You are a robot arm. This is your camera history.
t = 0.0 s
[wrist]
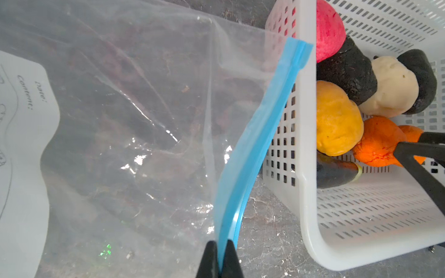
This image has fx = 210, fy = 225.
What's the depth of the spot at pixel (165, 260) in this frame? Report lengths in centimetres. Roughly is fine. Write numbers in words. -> twenty centimetres
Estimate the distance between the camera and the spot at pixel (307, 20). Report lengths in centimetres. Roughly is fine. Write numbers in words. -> sixteen centimetres
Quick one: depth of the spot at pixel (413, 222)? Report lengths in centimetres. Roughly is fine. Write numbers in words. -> twenty-two centimetres
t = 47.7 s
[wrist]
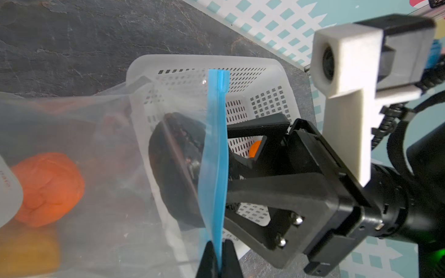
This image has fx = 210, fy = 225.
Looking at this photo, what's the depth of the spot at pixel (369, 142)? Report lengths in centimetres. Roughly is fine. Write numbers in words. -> twelve centimetres
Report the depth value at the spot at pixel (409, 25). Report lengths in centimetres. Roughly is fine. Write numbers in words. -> ten centimetres
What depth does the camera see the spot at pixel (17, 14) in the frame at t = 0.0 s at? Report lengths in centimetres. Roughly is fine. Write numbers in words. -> sixteen centimetres
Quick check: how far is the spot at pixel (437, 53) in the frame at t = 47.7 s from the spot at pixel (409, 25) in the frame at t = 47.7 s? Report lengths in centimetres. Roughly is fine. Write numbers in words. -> three centimetres
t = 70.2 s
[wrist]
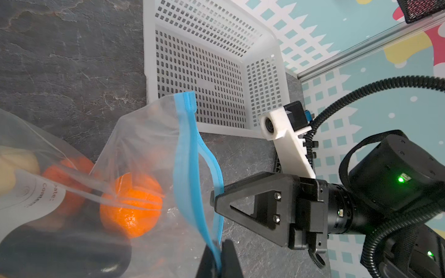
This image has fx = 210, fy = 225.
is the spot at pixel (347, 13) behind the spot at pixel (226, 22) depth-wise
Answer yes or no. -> yes
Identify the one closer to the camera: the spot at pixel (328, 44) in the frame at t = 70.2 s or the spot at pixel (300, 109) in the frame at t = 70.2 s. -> the spot at pixel (300, 109) in the frame at t = 70.2 s
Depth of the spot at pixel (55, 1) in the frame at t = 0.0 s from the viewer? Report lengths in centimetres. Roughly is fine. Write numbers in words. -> seventeen centimetres
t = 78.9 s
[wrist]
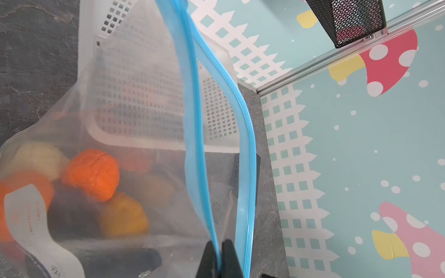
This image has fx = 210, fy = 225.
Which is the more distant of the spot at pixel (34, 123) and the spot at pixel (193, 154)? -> the spot at pixel (34, 123)
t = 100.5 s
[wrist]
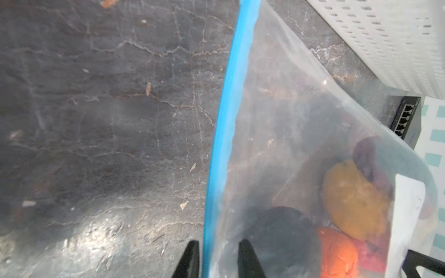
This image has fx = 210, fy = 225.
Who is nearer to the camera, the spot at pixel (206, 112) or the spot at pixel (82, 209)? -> the spot at pixel (82, 209)
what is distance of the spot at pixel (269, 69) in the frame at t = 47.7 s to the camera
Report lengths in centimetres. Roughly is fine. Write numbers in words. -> forty-four centimetres
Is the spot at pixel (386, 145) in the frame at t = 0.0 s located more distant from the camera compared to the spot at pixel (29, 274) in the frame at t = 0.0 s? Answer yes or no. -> yes
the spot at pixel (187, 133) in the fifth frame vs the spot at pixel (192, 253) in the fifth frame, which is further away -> the spot at pixel (187, 133) in the fifth frame
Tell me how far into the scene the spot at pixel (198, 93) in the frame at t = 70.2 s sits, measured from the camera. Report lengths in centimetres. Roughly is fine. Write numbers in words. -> forty-four centimetres
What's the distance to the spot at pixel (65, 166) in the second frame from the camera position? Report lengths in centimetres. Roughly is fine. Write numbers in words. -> twenty-four centimetres
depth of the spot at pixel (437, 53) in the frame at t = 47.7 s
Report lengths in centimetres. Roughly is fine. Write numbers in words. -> eleven centimetres
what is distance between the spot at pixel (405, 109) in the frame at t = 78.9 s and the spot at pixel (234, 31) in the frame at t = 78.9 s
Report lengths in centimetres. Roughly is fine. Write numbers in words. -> fifty-three centimetres
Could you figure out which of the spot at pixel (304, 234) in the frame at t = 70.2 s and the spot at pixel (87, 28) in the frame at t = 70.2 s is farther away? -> the spot at pixel (87, 28) in the frame at t = 70.2 s
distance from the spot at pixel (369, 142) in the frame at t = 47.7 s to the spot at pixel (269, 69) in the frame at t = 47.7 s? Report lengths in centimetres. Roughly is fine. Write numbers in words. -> thirty-five centimetres
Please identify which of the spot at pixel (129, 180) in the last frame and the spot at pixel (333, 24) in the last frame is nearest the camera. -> the spot at pixel (129, 180) in the last frame
